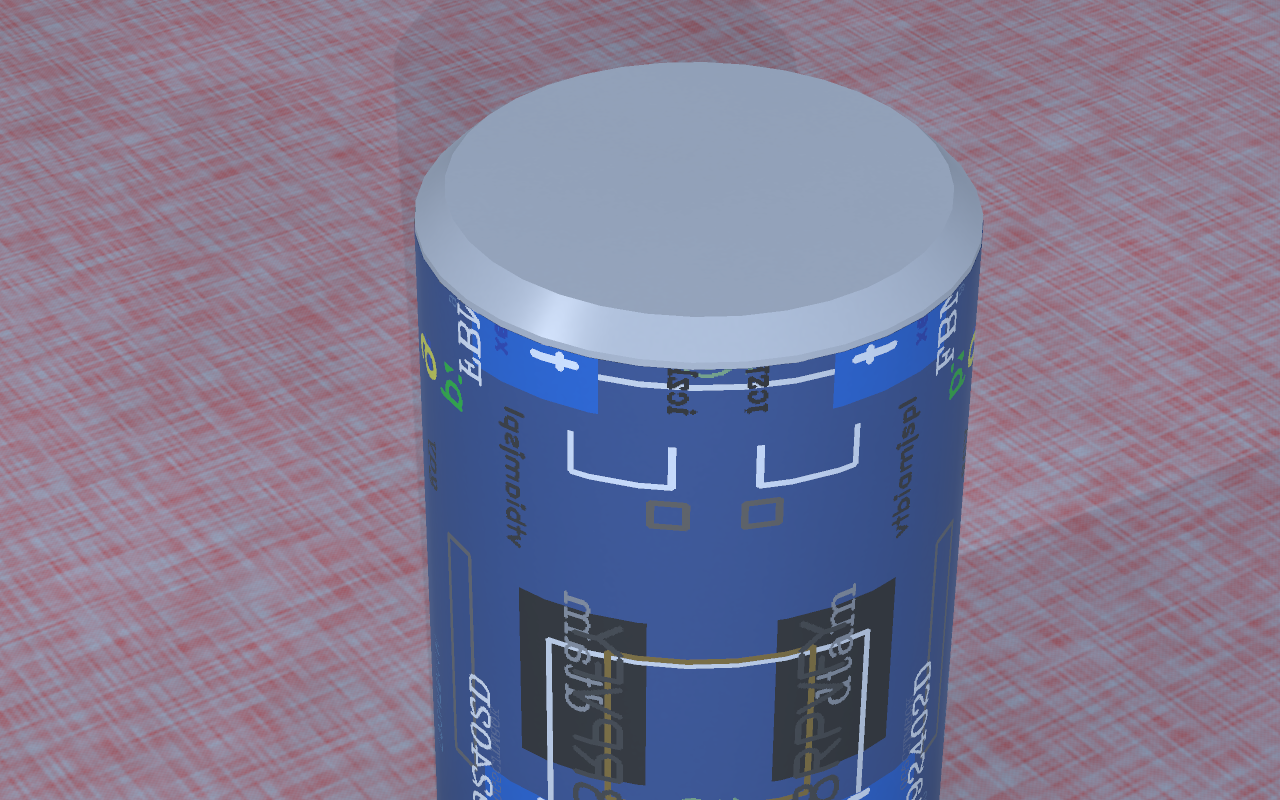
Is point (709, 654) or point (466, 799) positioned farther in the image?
point (466, 799)

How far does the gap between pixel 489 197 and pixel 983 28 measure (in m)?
0.30

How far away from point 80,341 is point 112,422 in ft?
0.09

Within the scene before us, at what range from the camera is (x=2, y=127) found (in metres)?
0.65

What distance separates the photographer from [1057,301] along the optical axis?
1.941ft

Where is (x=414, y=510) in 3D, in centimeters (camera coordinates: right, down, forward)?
(-3.8, 1.9, 53.5)

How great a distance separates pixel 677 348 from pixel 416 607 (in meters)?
0.14

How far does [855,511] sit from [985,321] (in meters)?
0.19

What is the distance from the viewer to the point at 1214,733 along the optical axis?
0.49 metres

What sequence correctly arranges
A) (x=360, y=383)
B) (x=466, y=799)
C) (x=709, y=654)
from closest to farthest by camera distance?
(x=709, y=654) → (x=466, y=799) → (x=360, y=383)

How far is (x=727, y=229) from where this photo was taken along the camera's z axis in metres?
0.40

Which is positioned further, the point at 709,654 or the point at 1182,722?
the point at 1182,722

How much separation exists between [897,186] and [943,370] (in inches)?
1.00

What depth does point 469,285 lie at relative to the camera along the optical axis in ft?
1.29

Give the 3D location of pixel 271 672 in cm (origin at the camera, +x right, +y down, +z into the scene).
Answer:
(-5.8, 4.3, 49.8)

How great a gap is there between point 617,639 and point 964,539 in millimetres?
137

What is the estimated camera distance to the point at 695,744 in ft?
1.35

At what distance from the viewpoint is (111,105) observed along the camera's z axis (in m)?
0.65

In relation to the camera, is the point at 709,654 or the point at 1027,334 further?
the point at 1027,334

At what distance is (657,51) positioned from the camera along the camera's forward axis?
67.5 cm

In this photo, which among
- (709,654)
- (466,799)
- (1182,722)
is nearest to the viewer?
(709,654)

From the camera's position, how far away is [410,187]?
2.054 feet

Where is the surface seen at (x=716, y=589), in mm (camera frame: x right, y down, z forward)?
(10, 24, 399)
